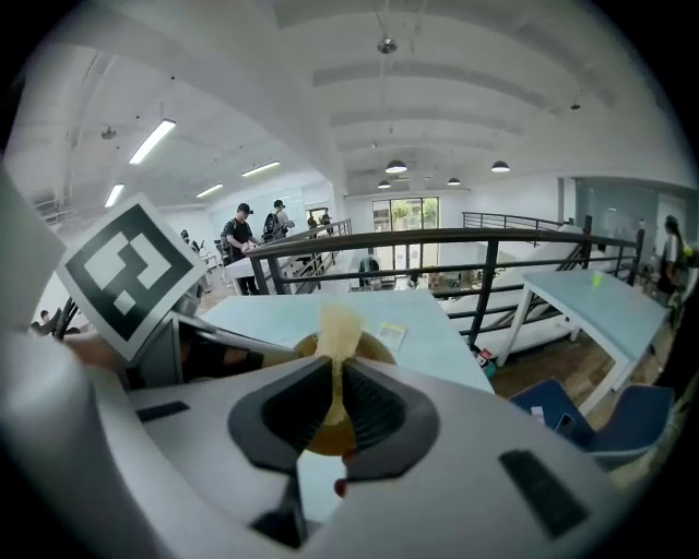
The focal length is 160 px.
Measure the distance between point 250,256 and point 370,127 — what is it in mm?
4221

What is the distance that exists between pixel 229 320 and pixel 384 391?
2.682ft

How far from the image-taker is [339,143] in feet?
12.184

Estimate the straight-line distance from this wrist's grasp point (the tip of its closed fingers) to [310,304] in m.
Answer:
0.658

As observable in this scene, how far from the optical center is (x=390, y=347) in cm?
44.1

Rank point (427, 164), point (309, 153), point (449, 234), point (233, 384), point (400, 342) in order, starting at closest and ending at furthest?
point (233, 384) → point (400, 342) → point (449, 234) → point (309, 153) → point (427, 164)

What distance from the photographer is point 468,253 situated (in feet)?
17.632

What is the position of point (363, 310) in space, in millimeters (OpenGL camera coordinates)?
(90, -129, -647)

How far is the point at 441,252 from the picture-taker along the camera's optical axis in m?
5.690

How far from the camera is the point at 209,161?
10.211 feet

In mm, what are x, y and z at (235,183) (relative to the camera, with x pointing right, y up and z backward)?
(-3288, 2963, -4250)

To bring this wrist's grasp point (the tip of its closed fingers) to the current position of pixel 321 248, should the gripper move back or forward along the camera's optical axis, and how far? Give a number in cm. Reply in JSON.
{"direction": "forward", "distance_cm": 79.1}

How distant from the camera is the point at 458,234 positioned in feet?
2.496

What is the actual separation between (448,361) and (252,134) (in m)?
4.705

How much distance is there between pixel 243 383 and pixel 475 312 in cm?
131.9

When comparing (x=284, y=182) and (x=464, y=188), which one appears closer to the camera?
(x=284, y=182)

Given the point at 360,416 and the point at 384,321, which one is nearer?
the point at 360,416

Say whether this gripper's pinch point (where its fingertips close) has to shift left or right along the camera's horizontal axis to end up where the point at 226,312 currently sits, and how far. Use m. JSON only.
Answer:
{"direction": "left", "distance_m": 0.578}

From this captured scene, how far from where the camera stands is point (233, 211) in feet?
15.463

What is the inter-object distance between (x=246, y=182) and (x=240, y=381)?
19.258ft

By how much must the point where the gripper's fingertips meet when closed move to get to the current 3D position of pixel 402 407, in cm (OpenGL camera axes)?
(3.2, 0.1, 5.3)

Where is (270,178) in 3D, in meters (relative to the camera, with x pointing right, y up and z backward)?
(-2.066, 2.951, -4.231)

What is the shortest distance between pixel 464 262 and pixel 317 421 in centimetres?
725.2

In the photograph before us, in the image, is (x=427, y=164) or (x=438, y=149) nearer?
(x=438, y=149)

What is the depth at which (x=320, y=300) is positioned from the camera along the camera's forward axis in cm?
76.7

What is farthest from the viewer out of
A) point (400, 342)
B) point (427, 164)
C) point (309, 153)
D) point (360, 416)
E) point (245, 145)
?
point (427, 164)

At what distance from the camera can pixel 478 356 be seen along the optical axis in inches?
29.01
